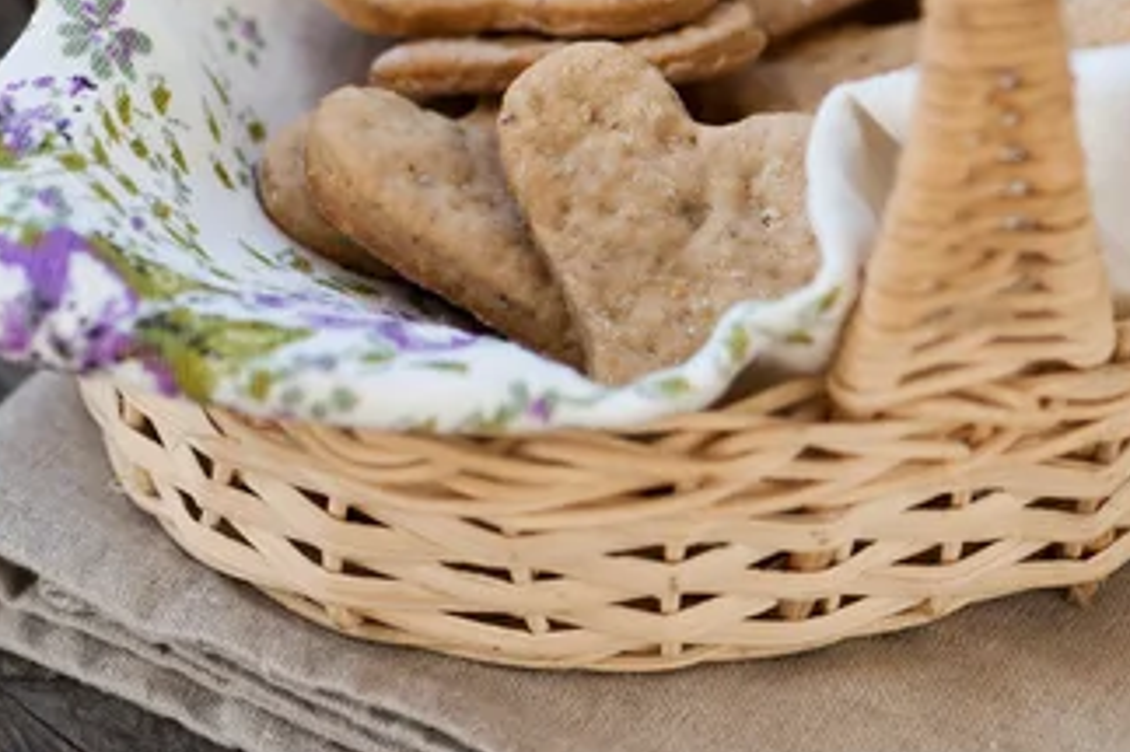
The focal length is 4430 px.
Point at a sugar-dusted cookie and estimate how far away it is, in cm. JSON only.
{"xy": [526, 50], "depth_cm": 67.7}
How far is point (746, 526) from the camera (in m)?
0.607
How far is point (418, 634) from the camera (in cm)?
63.4
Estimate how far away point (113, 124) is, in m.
0.649
